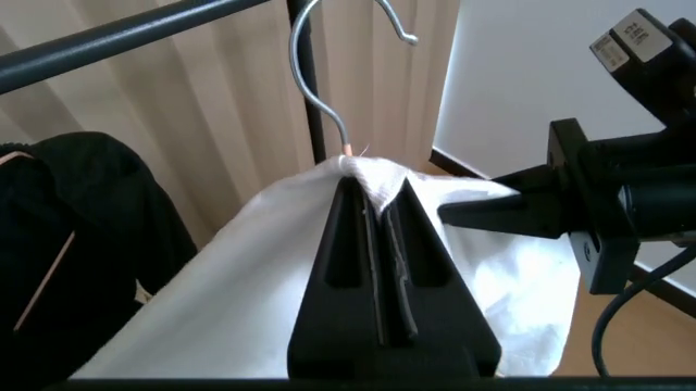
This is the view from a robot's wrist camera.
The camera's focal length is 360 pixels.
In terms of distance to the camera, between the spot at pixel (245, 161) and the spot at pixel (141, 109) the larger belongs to the spot at pixel (245, 161).
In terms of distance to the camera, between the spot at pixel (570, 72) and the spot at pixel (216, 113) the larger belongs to the spot at pixel (570, 72).
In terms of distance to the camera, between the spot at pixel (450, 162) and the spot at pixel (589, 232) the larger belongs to the spot at pixel (450, 162).
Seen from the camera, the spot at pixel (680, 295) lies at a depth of 1.124 m.
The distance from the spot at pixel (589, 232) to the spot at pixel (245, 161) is 0.880 m.
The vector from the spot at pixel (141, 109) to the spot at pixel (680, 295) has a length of 1.637 m.
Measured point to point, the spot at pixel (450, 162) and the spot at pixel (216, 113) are 1.109 m apart.
